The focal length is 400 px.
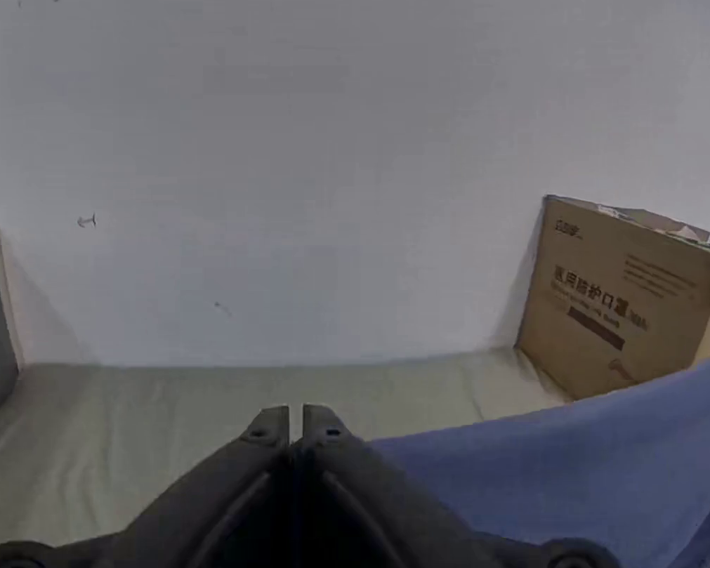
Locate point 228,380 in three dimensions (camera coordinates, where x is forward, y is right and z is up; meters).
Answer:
(0.954, -0.311, -0.249)

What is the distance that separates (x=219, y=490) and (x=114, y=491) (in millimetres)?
712

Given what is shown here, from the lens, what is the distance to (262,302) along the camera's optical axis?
3.231ft

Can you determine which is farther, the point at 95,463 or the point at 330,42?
the point at 330,42

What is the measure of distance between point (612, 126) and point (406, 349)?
998 mm

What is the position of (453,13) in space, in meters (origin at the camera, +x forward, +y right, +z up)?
(0.851, 0.276, 0.675)

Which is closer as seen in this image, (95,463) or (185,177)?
(95,463)

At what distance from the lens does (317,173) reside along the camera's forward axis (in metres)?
0.908

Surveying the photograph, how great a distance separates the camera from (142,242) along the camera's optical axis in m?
0.848

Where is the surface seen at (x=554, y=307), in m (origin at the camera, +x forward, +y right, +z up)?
(1.123, 0.602, -0.078)

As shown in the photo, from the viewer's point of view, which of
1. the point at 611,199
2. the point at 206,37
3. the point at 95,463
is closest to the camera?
the point at 95,463

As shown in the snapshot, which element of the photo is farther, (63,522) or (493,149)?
(493,149)

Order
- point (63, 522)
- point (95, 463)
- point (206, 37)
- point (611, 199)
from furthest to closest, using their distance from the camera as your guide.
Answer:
point (611, 199) > point (206, 37) > point (95, 463) > point (63, 522)

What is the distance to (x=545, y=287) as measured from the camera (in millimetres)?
1163

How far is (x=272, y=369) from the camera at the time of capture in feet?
3.384

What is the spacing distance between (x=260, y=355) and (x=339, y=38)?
0.823 meters

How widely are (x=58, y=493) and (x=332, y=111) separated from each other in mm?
981

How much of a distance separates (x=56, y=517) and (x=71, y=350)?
54.0 cm

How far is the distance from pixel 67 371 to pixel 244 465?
42.09 inches

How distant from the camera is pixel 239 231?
0.905m

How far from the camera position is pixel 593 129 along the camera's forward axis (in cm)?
108.9

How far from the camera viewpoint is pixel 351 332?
42.77 inches

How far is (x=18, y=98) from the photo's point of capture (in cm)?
62.7
